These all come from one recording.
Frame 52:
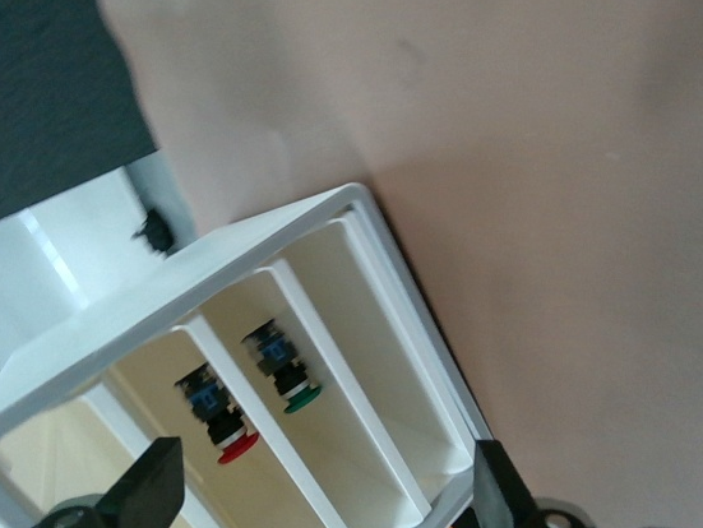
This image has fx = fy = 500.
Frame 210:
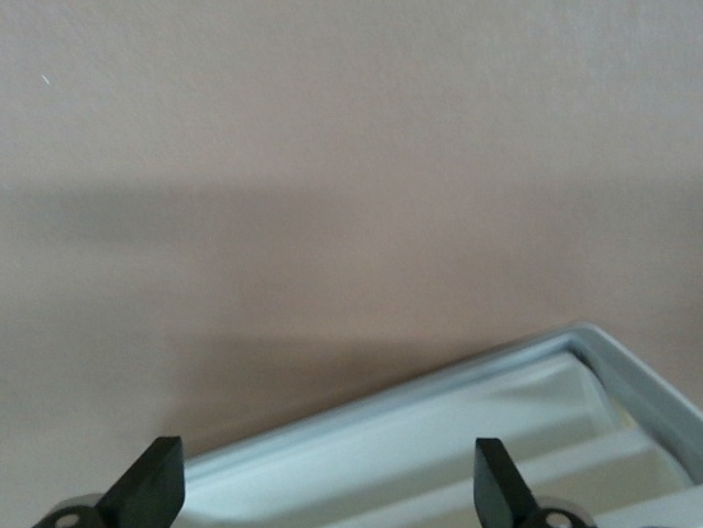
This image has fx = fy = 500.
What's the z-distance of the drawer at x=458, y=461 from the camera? 26.8 cm
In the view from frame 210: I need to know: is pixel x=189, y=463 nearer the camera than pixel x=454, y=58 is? no
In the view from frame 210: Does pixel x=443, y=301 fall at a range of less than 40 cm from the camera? yes
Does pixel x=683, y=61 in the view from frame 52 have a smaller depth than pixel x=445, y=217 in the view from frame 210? yes
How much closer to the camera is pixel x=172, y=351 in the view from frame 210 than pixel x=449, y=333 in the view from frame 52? 12.0 cm
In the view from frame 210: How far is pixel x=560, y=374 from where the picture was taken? 25.0 cm
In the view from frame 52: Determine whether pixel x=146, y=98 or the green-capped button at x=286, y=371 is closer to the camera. the green-capped button at x=286, y=371
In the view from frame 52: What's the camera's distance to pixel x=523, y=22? 22.2 cm
